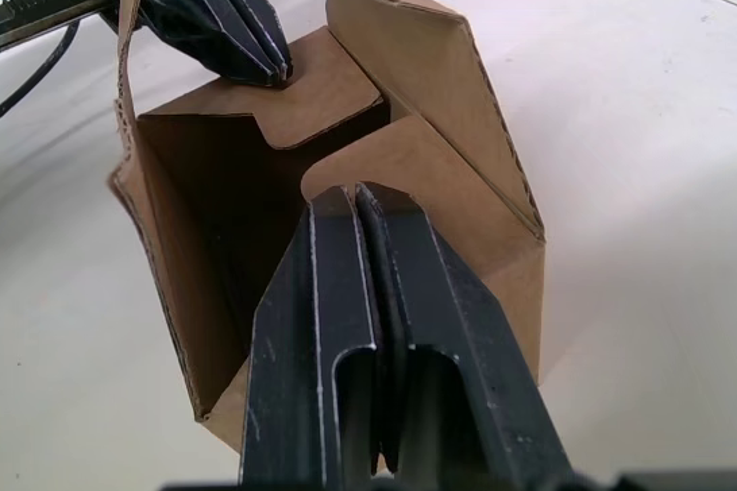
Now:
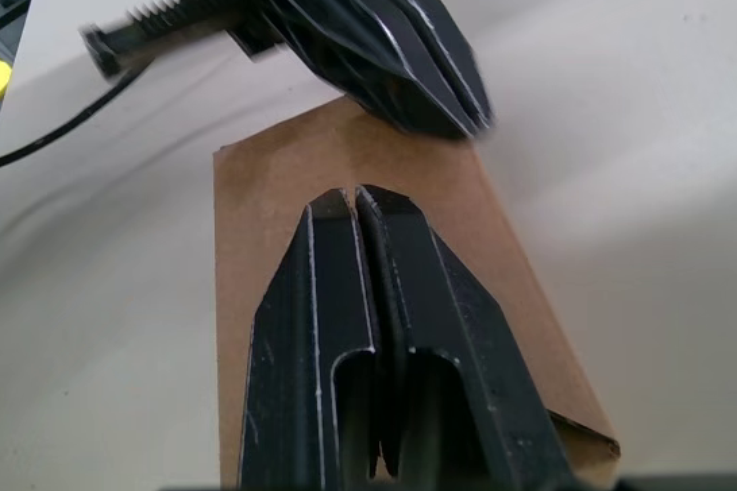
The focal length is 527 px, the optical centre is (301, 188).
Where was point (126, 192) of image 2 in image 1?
[76, 173]
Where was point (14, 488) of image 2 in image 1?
out of view
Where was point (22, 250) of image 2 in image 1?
out of view
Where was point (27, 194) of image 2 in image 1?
out of view
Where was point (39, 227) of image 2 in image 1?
out of view
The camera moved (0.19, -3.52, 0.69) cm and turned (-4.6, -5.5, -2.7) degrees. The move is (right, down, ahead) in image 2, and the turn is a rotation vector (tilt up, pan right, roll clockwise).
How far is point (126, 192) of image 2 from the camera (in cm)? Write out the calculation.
Match in image 1: (76, 173)
Lens distortion: small
Without the rotation = (76, 173) rotated by (4.6, 5.5, 2.7) degrees = (134, 123)
Parallax in y = 123 − 192 = -69 px
Pixels from centre = 123 − 188 = -65 px
Depth = (focal length × move down − pixels from centre × move ahead) / parallax = (527 × (-3.52) − (-65) × 0.69) / (-69) = (-1855.04 − (-44.85)) / (-69) = -1810.19 / (-69) = 26.2 cm
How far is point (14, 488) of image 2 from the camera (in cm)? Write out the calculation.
Match in image 1: out of view, so can't triangulate
Depth ≈ 18.4 cm
